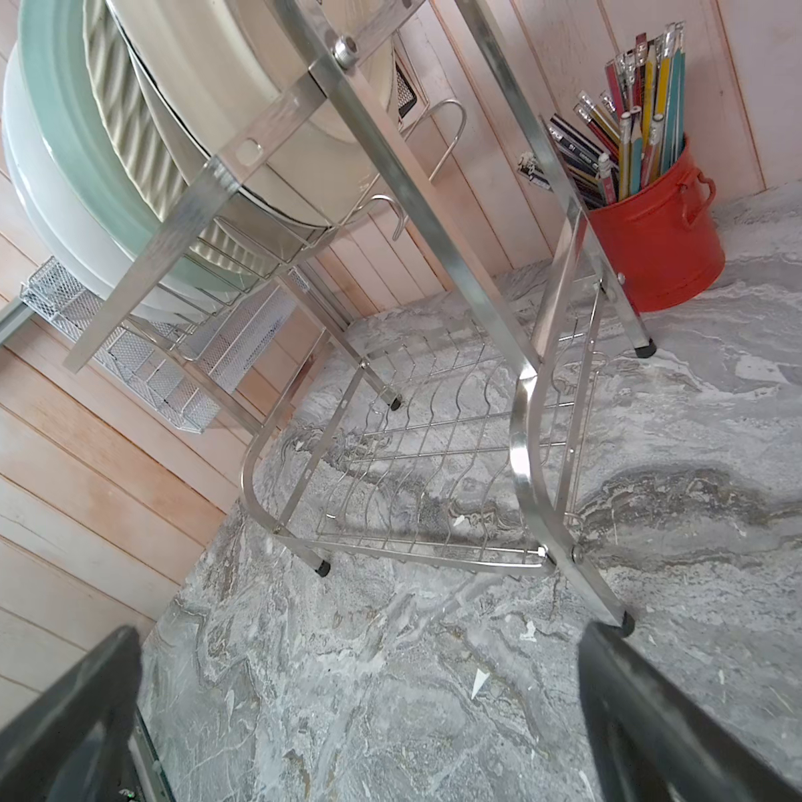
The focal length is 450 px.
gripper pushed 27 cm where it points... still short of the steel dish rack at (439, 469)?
yes
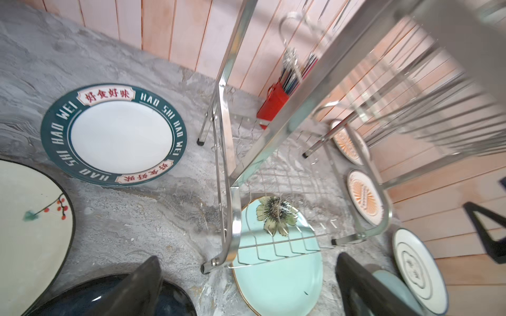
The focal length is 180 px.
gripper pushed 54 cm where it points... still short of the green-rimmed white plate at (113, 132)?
no
